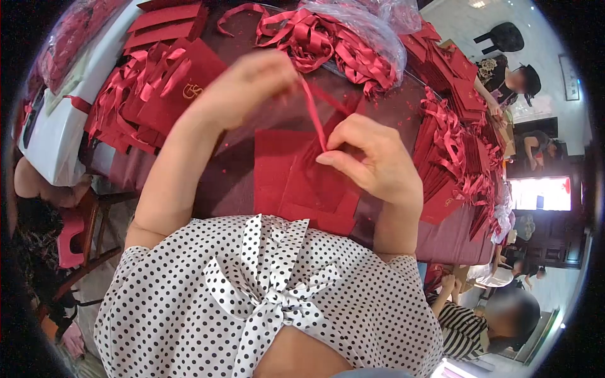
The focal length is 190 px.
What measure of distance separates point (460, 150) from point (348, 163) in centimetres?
41.7

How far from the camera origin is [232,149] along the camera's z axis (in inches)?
11.38

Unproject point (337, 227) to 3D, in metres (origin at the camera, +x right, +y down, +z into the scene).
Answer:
(0.061, 0.068, 0.326)

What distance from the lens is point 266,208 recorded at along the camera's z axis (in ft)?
0.97

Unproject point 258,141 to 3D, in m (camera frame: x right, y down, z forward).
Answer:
(-0.070, -0.074, 0.296)

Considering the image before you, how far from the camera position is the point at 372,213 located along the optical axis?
1.226 ft

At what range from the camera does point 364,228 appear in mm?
375

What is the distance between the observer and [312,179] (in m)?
0.31

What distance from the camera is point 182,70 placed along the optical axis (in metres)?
0.17

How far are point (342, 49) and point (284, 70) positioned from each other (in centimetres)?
24.2

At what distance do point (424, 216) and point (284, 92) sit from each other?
44.6cm

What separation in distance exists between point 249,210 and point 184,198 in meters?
0.11

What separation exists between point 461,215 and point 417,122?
0.41m

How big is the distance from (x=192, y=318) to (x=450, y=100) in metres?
0.87

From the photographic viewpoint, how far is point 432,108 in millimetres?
383

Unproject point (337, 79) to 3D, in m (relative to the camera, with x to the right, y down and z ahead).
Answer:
(0.075, -0.233, 0.363)

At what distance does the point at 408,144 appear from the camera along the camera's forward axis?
0.42 metres

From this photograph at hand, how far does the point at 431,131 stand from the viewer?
0.38 metres
